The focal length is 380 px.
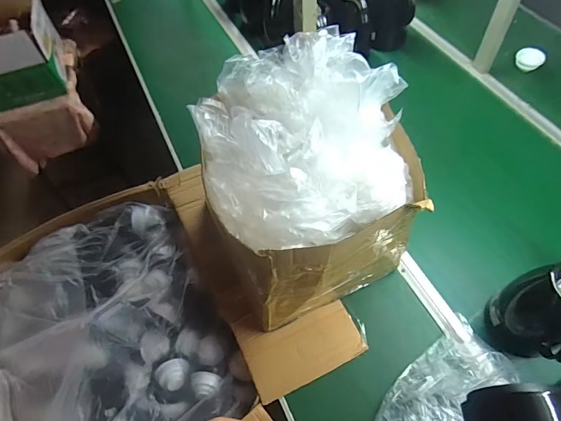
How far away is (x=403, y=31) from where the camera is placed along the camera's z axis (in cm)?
113.7

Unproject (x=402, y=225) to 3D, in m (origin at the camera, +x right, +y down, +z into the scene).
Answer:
(0.204, 0.026, 0.641)

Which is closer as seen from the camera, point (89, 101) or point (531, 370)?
point (531, 370)

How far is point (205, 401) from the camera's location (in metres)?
0.742

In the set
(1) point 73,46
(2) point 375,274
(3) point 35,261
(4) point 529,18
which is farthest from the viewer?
(1) point 73,46

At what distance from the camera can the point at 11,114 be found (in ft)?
4.113

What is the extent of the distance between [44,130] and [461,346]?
1409 mm

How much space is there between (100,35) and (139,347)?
1868mm

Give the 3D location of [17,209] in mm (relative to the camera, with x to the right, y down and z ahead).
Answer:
(-1228, -6, 1786)

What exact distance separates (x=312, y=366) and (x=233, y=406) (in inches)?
6.65

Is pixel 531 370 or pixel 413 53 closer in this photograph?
pixel 531 370

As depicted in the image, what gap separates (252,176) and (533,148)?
71.9cm

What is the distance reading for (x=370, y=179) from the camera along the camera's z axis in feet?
1.948

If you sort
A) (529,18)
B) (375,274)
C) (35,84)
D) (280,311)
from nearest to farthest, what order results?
(280,311) → (375,274) → (529,18) → (35,84)

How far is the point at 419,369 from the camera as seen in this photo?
684 mm

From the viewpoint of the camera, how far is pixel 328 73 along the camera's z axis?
0.532m

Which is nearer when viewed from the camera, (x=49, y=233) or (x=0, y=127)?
(x=49, y=233)

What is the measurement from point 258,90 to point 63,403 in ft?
2.201

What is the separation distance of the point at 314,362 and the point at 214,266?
289mm

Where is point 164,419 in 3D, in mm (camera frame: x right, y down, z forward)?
(-223, 403, 738)

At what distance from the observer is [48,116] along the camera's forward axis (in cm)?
129.6

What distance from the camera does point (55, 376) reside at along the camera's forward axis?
71.5cm

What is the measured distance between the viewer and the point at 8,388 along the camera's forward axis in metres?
0.732
